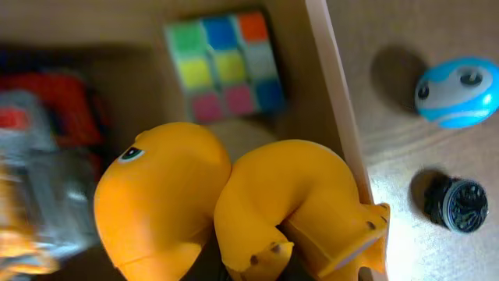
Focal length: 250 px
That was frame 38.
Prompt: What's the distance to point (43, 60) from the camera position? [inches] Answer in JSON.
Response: {"result_in": 6.8}

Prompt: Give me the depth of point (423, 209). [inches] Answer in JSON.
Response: {"result_in": 9.8}

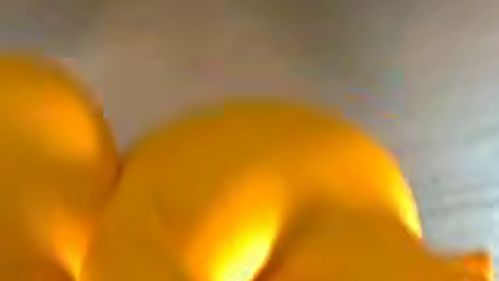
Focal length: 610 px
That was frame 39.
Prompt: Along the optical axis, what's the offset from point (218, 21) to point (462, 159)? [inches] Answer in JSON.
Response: {"result_in": 1.2}

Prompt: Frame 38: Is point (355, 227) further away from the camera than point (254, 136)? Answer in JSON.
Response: {"result": false}

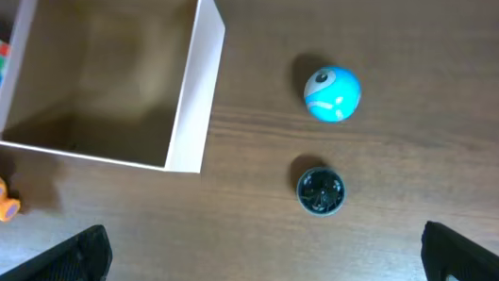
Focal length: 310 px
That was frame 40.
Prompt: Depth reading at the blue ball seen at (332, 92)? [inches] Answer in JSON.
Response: {"result_in": 12.1}

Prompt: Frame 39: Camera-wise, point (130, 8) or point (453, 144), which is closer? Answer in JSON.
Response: {"result": "point (130, 8)"}

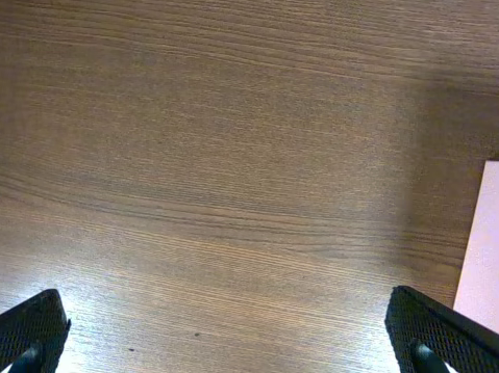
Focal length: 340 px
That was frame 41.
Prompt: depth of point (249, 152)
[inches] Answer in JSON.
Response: {"result_in": 12.9}

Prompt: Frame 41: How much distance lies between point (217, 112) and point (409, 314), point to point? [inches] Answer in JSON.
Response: {"result_in": 10.6}

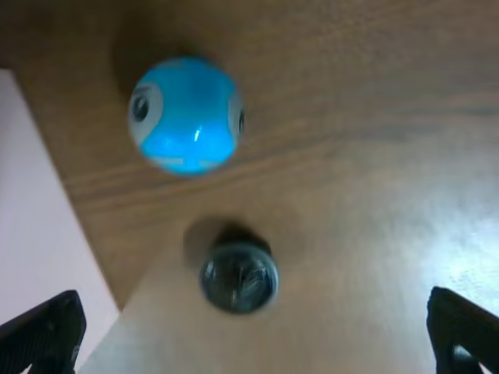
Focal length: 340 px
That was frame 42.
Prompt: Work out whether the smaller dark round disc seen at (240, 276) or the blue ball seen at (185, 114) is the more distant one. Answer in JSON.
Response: {"result": "smaller dark round disc"}

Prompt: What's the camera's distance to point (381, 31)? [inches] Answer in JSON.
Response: {"result_in": 7.5}

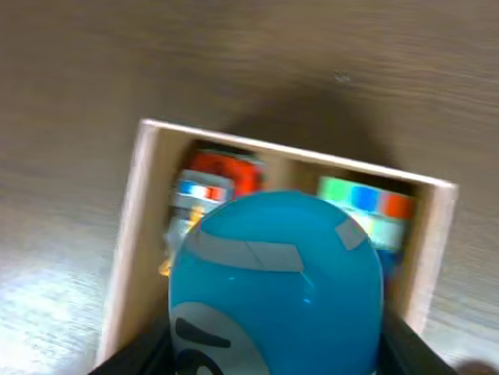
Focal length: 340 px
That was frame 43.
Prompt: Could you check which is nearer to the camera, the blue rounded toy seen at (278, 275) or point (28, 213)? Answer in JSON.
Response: {"result": "blue rounded toy seen at (278, 275)"}

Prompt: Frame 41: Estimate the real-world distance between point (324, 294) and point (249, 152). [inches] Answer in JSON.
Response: {"result_in": 6.2}

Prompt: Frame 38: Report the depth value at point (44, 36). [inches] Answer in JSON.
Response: {"result_in": 6.8}

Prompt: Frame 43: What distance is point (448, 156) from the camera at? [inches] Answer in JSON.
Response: {"result_in": 10.5}

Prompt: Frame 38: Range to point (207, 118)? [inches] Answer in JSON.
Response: {"result_in": 7.4}

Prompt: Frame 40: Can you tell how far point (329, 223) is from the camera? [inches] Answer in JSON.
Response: {"result_in": 13.7}

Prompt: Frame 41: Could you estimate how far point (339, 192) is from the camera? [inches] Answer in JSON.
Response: {"result_in": 12.8}

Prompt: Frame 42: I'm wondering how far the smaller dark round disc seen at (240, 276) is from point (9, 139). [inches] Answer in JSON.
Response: {"result_in": 6.4}

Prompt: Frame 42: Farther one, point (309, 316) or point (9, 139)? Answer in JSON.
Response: {"result": "point (309, 316)"}

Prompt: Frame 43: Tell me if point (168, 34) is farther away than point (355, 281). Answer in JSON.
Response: {"result": true}

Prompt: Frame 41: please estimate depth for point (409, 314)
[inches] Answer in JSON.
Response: {"result_in": 3.4}

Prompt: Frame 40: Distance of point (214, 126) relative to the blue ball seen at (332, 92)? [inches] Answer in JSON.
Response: {"result_in": 5.9}

